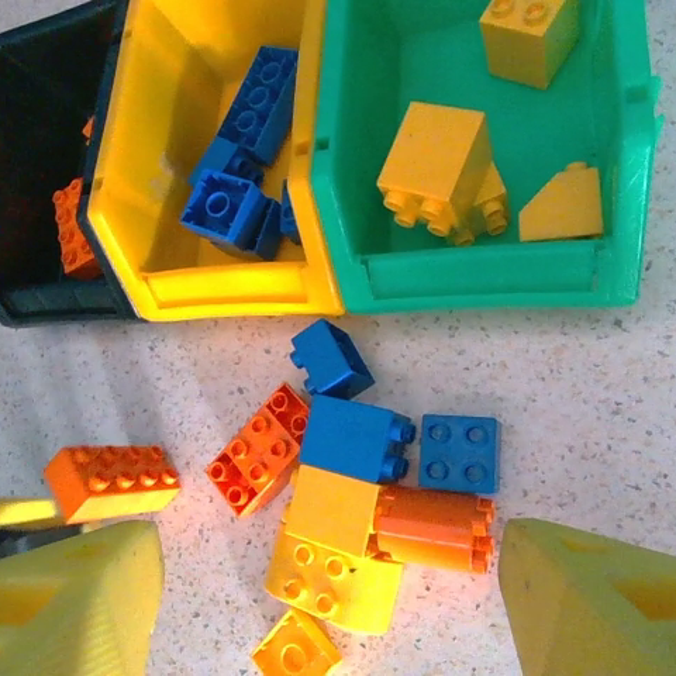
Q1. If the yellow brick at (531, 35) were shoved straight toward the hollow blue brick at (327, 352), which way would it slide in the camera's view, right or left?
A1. Left.

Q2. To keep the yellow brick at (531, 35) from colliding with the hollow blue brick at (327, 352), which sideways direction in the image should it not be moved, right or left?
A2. Left.

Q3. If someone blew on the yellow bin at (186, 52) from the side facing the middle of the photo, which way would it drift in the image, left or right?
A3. Left.

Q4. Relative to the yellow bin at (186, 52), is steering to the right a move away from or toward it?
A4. Away from.

